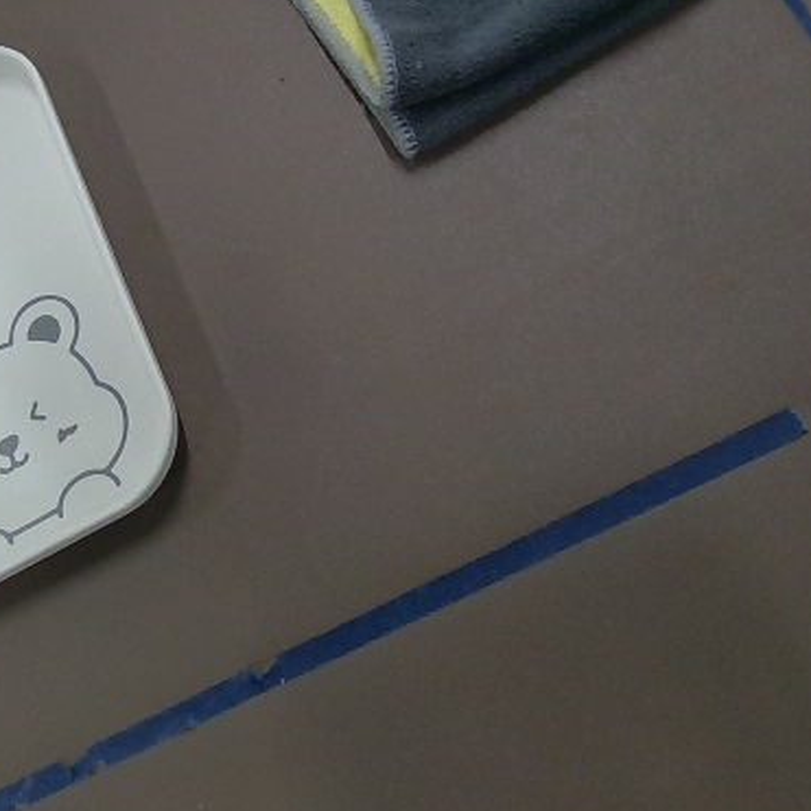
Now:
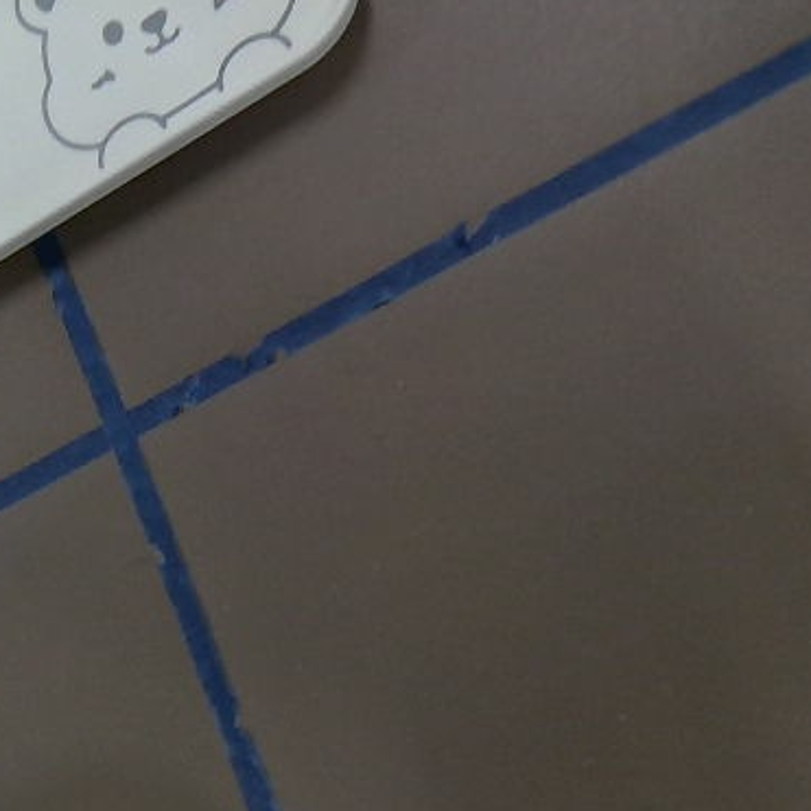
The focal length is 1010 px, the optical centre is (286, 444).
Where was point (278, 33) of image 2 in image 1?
[110, 472]
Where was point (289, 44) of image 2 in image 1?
[118, 483]
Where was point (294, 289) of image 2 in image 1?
[115, 706]
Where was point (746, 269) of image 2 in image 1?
[485, 734]
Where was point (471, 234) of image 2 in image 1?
[262, 674]
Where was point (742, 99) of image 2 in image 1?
[482, 580]
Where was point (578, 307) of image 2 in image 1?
[349, 752]
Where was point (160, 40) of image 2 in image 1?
[12, 463]
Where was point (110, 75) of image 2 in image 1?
out of view
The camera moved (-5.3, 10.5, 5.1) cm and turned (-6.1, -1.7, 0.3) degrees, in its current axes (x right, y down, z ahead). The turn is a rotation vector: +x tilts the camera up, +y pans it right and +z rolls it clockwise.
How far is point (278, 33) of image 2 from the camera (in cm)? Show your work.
Same point in image 1: (110, 472)
Lens distortion: small
Without the rotation = (110, 472) rotated by (6.1, 1.7, -0.3) degrees = (140, 365)
Parallax in y = 365 − 33 = 332 px
Pixels from centre = 365 − 444 = -79 px
Depth = (focal length × move down − pixels from centre × move ahead) / parallax = (1010 × 10.5 − (-79) × 5.1) / 332 = (10605 − (-402.9)) / 332 = 11007.9 / 332 = 33.2 cm
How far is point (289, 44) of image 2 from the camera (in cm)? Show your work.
Same point in image 1: (118, 483)
Lens distortion: small
Without the rotation = (118, 483) rotated by (6.1, 1.7, -0.3) degrees = (148, 376)
Parallax in y = 376 − 44 = 332 px
Pixels from centre = 376 − 444 = -68 px
Depth = (focal length × move down − pixels from centre × move ahead) / parallax = (1010 × 10.5 − (-68) × 5.1) / 332 = (10605 − (-346.8)) / 332 = 10951.8 / 332 = 33.0 cm
